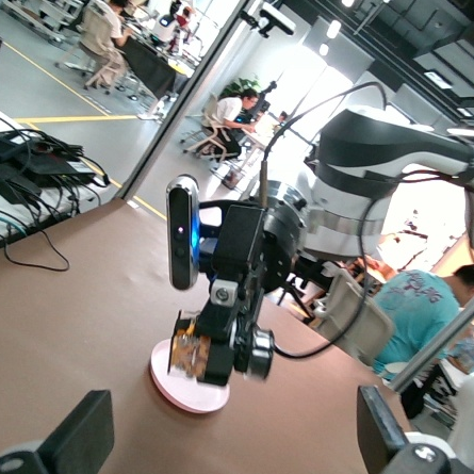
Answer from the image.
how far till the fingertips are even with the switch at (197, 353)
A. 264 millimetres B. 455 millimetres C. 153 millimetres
A.
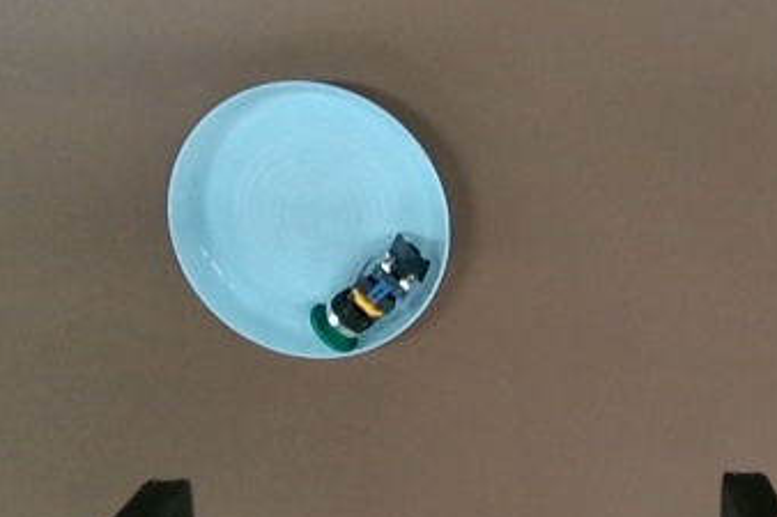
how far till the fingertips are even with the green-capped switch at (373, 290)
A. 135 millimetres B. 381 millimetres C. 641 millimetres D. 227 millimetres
B.
